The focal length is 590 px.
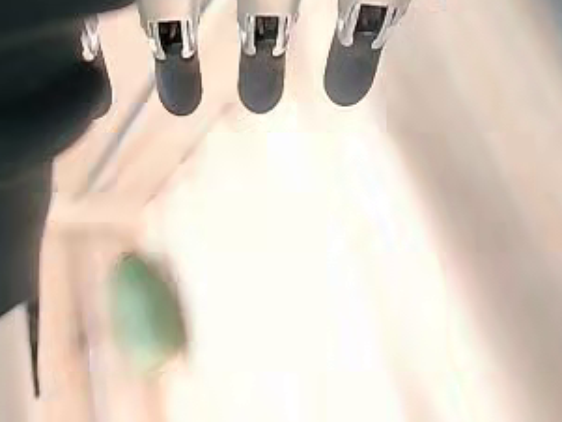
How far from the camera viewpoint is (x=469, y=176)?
269 millimetres

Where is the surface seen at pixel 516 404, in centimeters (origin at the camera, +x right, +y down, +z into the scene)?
(8.8, 7.5, 24.0)

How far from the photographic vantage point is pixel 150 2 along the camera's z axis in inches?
6.04

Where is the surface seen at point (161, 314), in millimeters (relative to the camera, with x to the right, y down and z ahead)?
(-101, 88, 487)

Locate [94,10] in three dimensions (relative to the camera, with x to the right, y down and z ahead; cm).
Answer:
(-1.9, -2.0, 5.9)

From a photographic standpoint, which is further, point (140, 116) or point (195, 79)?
point (140, 116)

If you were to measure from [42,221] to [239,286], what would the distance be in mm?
363

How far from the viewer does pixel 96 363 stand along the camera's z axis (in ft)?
1.614

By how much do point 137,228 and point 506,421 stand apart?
39.7 centimetres

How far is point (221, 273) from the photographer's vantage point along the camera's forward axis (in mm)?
453

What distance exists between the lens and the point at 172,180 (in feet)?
1.679

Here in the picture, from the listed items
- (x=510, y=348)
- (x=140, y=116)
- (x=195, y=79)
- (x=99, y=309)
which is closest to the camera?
(x=195, y=79)

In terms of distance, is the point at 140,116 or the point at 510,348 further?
the point at 140,116

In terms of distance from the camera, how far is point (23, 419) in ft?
0.288

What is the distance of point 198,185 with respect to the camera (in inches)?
18.97

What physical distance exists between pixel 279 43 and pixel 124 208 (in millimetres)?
395

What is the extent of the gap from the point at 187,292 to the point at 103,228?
4.84 inches

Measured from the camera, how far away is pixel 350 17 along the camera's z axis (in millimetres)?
160

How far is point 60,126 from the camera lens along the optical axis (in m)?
0.062

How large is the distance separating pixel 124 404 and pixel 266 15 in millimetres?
408

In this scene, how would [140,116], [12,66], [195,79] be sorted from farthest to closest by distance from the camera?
1. [140,116]
2. [195,79]
3. [12,66]

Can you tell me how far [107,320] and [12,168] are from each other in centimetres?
48.0
